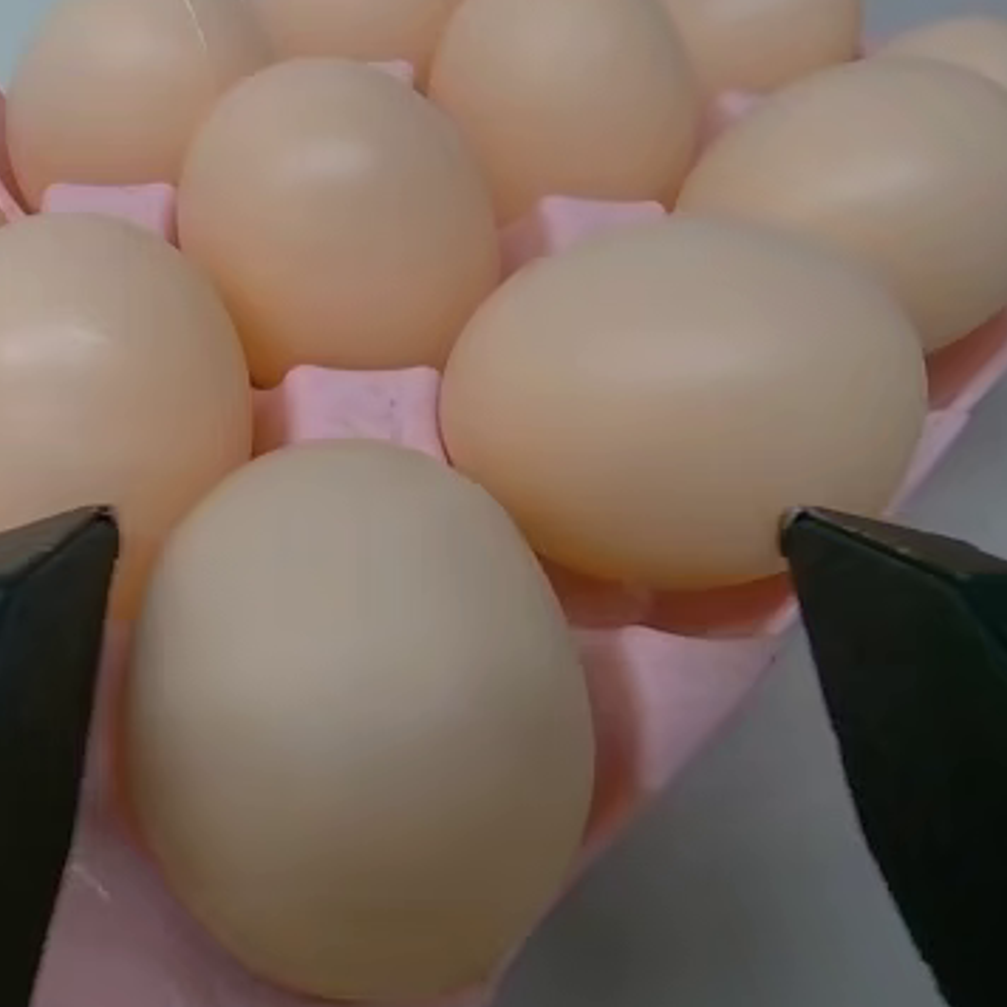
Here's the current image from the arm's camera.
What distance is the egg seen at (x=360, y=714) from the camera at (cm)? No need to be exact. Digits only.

8

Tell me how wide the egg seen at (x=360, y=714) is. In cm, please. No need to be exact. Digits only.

4

